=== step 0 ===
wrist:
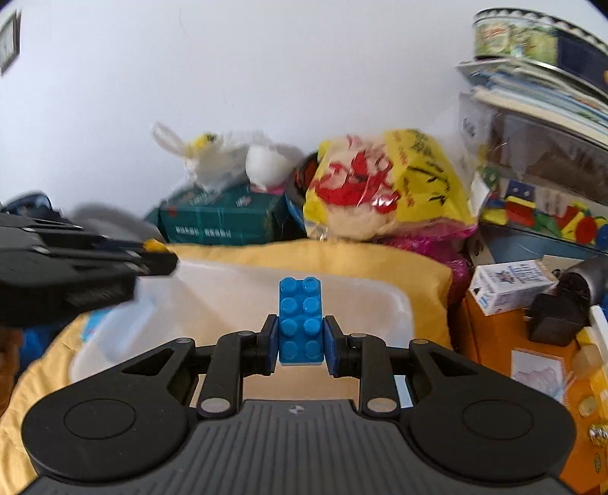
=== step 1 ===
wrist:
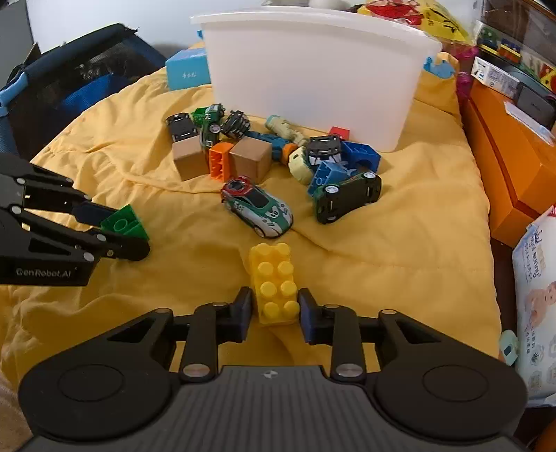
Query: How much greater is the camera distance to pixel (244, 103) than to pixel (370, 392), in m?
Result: 0.247
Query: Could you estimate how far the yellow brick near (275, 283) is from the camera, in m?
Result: 0.133
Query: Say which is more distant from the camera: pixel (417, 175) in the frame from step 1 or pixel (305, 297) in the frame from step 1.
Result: pixel (417, 175) in the frame from step 1
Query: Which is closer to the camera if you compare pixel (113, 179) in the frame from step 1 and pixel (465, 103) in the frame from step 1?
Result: pixel (113, 179) in the frame from step 1
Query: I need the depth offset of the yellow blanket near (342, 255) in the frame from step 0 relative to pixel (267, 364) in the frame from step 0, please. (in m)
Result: 0.313
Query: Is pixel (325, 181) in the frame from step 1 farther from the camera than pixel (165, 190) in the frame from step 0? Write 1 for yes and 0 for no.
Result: 0
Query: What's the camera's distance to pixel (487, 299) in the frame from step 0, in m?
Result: 0.260
